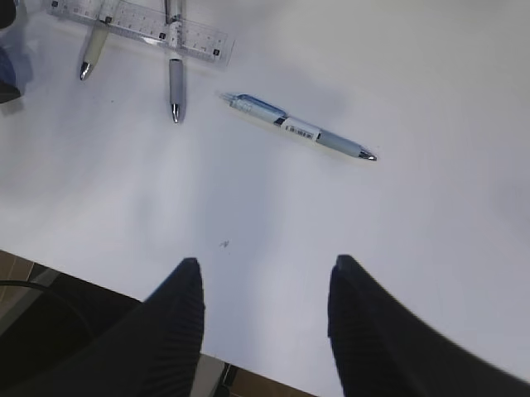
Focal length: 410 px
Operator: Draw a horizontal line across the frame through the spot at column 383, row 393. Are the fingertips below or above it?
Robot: above
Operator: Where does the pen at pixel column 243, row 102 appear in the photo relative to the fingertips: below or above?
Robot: above
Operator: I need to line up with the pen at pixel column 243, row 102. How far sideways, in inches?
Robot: left by 0.5 in
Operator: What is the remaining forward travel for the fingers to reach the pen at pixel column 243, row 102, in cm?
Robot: 25.6 cm
